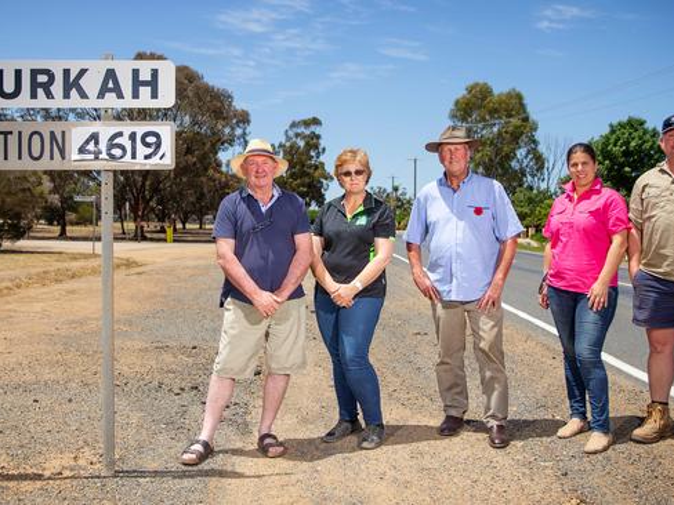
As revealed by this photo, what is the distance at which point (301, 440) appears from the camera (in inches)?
182

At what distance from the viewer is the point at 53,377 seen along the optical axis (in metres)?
6.29

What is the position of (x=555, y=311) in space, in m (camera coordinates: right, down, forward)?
(1.47, 0.39, 4.72)

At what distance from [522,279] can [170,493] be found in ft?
49.2

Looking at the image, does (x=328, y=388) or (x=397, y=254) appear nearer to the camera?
(x=328, y=388)

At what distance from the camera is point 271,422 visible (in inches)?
175

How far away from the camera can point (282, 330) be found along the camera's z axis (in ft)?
14.2

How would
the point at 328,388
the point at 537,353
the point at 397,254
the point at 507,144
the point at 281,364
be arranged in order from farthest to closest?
1. the point at 507,144
2. the point at 397,254
3. the point at 537,353
4. the point at 328,388
5. the point at 281,364

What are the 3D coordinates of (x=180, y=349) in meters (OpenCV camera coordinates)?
(-1.74, 1.08, 7.75)

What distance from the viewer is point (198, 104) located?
5359 centimetres

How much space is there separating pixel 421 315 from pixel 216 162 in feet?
154

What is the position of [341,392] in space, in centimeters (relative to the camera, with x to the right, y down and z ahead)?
(3, 95, 474)

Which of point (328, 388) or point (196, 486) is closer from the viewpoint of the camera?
point (196, 486)

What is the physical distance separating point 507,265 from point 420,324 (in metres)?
5.20

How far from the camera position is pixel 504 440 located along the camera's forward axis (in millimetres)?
4428

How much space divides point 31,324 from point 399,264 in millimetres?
15545

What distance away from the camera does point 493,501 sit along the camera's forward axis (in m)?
3.56

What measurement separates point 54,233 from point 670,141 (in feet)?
212

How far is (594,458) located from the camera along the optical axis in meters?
4.21

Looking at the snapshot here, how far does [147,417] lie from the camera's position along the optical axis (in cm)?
508

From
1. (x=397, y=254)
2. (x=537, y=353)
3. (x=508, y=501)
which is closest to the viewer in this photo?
(x=508, y=501)

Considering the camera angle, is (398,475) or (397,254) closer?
(398,475)

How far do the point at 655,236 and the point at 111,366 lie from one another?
344 cm
